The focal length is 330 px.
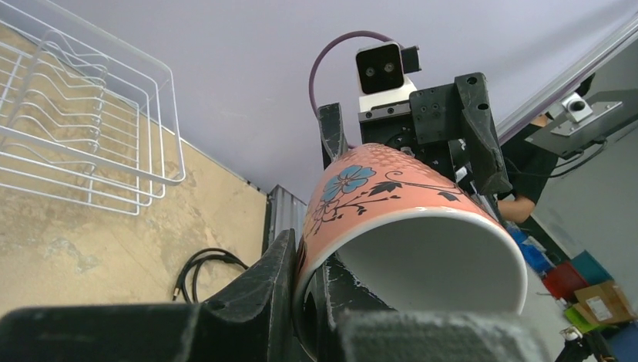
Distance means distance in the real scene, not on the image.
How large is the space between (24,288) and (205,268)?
0.722 feet

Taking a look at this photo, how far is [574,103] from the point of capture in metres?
0.715

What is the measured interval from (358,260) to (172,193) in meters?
0.497

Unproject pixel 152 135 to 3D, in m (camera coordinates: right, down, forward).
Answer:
(-0.321, -0.088, 0.643)

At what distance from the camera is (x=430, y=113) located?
283mm

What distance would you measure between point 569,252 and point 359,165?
3.538 meters

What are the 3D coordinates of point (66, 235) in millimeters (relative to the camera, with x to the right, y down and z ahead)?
(-307, 66, 405)

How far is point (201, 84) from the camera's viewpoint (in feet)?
2.301

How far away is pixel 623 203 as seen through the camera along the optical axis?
2.736 metres

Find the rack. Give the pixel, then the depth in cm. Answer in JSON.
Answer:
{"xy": [78, 128], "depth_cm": 52.4}

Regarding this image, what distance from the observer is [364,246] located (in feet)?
0.551

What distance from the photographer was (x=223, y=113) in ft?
2.429

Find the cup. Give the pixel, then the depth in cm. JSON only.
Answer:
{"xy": [409, 228], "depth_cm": 15.9}

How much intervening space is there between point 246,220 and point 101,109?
0.324m

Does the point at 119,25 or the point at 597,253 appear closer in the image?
the point at 119,25

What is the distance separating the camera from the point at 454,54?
27.31 inches

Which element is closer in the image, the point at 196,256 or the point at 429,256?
the point at 429,256

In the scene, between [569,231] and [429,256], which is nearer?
[429,256]

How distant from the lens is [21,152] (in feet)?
1.420
